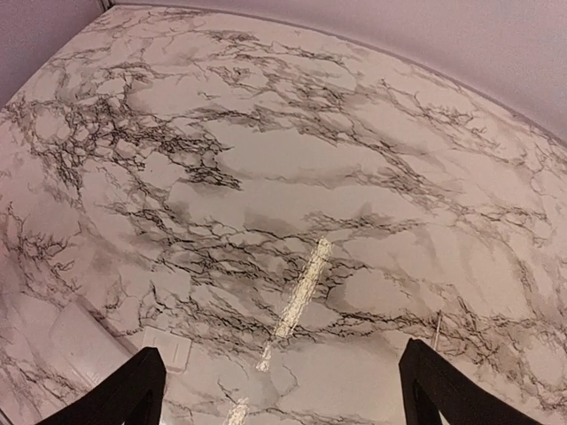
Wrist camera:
<question>How much distance separates the camera from the point at (176, 92) in cm? A rough figure will do.</question>
<answer>39 centimeters</answer>
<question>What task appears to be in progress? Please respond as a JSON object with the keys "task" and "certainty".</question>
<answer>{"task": "positioning an empty gripper over a marble-patterned surface, with the end goal unclear", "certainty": "low"}</answer>
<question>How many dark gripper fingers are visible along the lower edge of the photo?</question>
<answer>Two fingers</answer>
<question>If you measured from the camera, would the point at (317, 144) or the point at (117, 324) be closer?</question>
<answer>the point at (117, 324)</answer>
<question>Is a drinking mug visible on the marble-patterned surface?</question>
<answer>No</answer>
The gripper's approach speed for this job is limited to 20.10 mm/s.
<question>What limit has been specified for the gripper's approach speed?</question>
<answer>The approach speed is limited to 20.10 mm/s.</answer>
<question>Estimate depth: the spot seen at (166, 348). (Unit: cm) A rough figure will do.</question>
<answer>25 centimeters</answer>
